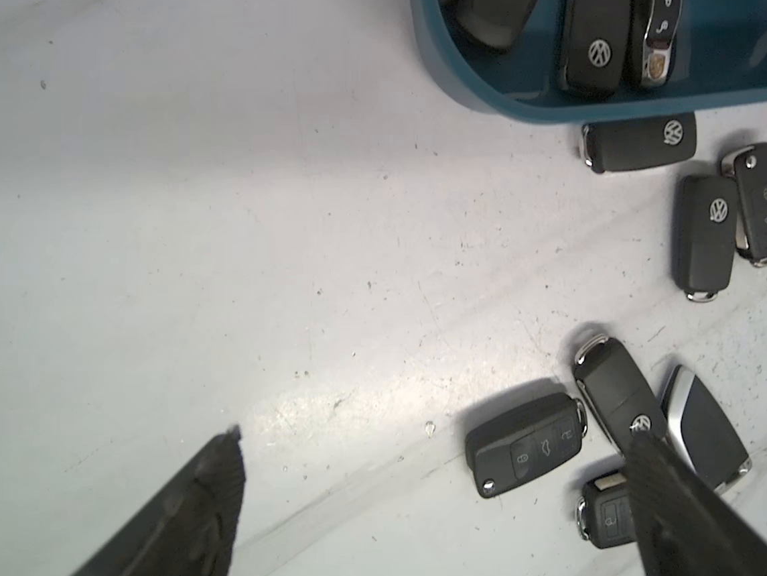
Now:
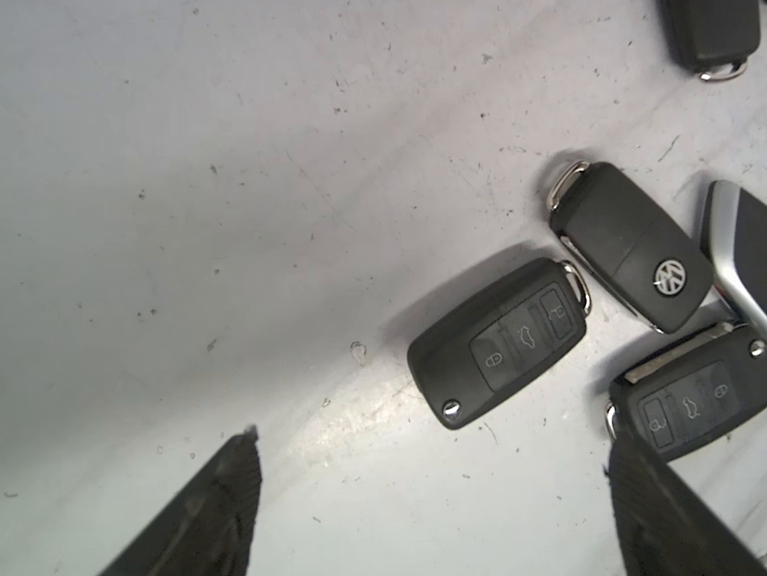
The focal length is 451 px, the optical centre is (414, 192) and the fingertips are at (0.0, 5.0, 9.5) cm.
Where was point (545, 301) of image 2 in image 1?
[562, 426]
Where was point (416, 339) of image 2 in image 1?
[473, 430]
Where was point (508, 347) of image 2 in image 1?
[533, 451]
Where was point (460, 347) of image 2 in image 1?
[504, 445]
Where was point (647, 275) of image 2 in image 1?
[627, 421]
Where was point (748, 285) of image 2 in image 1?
[685, 439]
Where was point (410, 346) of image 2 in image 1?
[468, 434]
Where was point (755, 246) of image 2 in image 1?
[695, 415]
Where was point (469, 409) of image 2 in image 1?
[499, 487]
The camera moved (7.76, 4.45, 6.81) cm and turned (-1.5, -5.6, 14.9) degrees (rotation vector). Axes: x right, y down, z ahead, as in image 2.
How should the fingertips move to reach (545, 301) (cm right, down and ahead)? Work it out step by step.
In image 1: (562, 426)
Lens distortion: small
With the camera's turn undone = (562, 426) rotated by (1.5, 5.6, -14.9) degrees = (667, 368)
Shift in x = 667 - 545 = 122 px
Pixels from centre = 667 - 414 = 253 px
Depth = (focal length * move right - pixels from centre * move ahead) / shift = (451 * 7.76 - 253 * 6.81) / 122 = (3499.76 - 1722.93) / 122 = 1776.83 / 122 = 14.6 cm
Right of the camera: about 4.2 cm
Down from the camera: about 3.3 cm
Offset = (right, down, depth) - fingertips = (4.2, 3.3, 14.6) - (0.0, 5.0, 9.5) = (4.2, -1.7, 5.1) cm
If I closed now, would that point be between the fingertips? no
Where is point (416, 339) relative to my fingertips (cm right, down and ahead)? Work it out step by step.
In image 1: (473, 430)
Lens distortion: small
With the camera's turn undone = (473, 430) rotated by (1.5, 5.6, -14.9) degrees = (576, 392)
Shift in x = 576 - 416 = 160 px
Pixels from centre = 576 - 414 = 162 px
Depth = (focal length * move right - pixels from centre * move ahead) / shift = (451 * 7.76 - 162 * 6.81) / 160 = (3499.76 - 1103.22) / 160 = 2396.54 / 160 = 15.0 cm
Right of the camera: about 0.1 cm
Down from the camera: about 4.6 cm
Offset = (right, down, depth) - fingertips = (0.1, 4.6, 15.0) - (0.0, 5.0, 9.5) = (0.1, -0.4, 5.5) cm
If I closed now, would that point be between the fingertips? no
